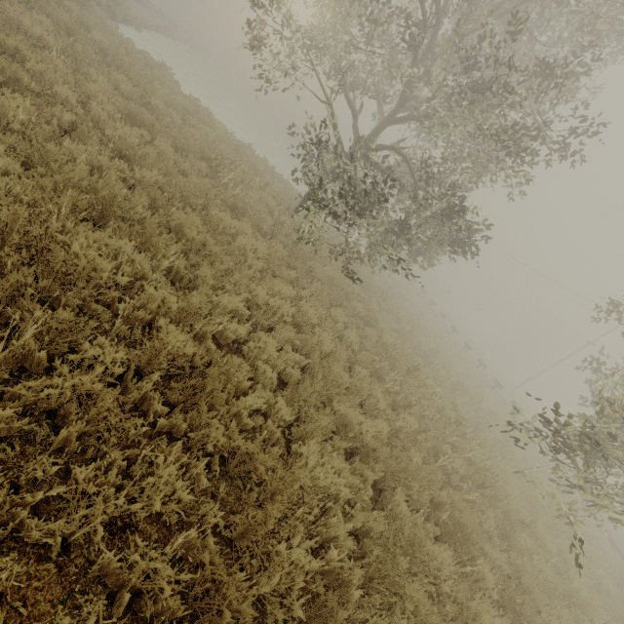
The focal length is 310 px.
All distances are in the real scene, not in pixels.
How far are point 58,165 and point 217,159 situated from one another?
6.31m

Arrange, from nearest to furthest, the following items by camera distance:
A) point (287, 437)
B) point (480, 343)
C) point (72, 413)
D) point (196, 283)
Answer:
point (72, 413)
point (287, 437)
point (196, 283)
point (480, 343)

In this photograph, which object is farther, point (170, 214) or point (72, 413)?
point (170, 214)

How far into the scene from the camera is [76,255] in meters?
3.74

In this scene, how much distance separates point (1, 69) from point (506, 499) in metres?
14.7

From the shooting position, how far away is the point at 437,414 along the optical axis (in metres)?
9.24

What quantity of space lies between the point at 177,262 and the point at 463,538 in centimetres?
672

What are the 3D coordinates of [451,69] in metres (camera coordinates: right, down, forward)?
(5.14, -8.91, 11.47)

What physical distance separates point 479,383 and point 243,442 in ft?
64.5

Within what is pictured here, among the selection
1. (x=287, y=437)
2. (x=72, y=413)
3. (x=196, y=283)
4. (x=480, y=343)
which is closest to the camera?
(x=72, y=413)

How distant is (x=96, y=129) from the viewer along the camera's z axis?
605cm

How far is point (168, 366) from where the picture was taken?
12.0 ft

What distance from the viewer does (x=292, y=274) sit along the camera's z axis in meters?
8.02

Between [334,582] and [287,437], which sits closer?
[334,582]

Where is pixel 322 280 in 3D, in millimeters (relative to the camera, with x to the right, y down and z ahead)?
(346, -1072, 10555)

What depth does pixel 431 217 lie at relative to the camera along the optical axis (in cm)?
927

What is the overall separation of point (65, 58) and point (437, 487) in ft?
41.2

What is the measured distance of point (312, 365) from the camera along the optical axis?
6.04 metres

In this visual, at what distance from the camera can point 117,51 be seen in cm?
1065

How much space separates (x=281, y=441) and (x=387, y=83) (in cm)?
1625

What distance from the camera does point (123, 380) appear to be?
326 centimetres

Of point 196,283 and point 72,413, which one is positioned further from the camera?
point 196,283

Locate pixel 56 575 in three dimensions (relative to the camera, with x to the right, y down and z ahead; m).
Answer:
(-1.72, 1.77, 2.10)
